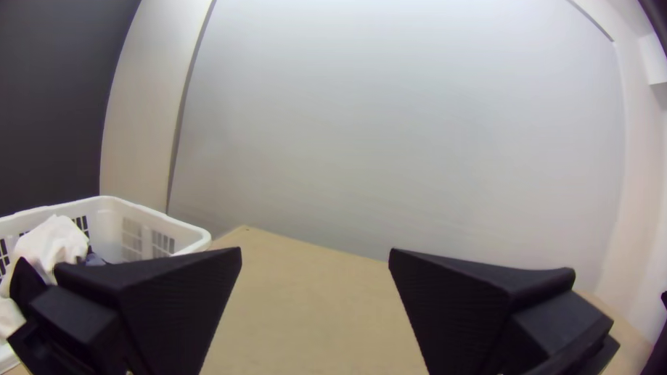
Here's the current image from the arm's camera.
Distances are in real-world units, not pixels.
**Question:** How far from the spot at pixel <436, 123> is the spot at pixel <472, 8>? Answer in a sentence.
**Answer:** I get 418mm.

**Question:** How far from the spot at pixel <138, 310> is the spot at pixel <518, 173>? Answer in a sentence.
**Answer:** I get 831mm.

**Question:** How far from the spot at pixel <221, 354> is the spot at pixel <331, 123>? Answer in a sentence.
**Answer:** I get 575mm.

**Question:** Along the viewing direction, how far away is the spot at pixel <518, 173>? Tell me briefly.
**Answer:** Close to 604mm.

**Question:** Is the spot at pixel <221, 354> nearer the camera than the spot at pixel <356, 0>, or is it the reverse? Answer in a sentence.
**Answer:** The spot at pixel <221, 354> is closest.

